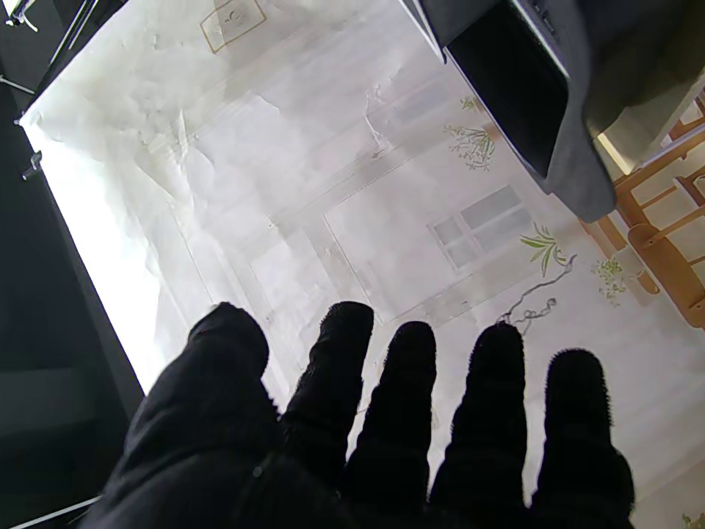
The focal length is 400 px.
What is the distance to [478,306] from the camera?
617mm

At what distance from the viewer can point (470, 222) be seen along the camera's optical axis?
642 mm

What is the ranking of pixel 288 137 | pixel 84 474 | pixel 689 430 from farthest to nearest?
pixel 84 474
pixel 288 137
pixel 689 430

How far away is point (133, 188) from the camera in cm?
86.7

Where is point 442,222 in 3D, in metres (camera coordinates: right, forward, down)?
(0.147, 0.651, -0.068)

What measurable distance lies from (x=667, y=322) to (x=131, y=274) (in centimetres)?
97.4

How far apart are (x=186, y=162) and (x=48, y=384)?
2.48 meters

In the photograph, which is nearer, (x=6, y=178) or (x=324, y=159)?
(x=324, y=159)

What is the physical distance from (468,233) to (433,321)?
0.499 ft

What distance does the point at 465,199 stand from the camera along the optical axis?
65.1 cm

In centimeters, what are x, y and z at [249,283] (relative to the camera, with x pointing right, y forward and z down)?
(-18.6, 73.8, 3.6)

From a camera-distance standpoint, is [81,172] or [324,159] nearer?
[324,159]

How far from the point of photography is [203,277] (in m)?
0.78

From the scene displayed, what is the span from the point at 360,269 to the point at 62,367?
274.7 centimetres

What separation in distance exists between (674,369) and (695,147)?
33.7cm

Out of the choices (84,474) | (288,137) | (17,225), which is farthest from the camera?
(17,225)

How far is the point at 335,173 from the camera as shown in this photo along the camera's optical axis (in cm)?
70.9

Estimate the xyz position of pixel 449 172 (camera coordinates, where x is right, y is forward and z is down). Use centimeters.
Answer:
(16.2, 66.5, -15.2)

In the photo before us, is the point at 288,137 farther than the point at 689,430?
Yes

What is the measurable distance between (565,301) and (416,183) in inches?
11.83

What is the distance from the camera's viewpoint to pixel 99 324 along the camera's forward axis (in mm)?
2489

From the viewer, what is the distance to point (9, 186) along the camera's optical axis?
275.8cm

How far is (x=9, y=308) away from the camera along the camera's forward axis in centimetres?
261.9
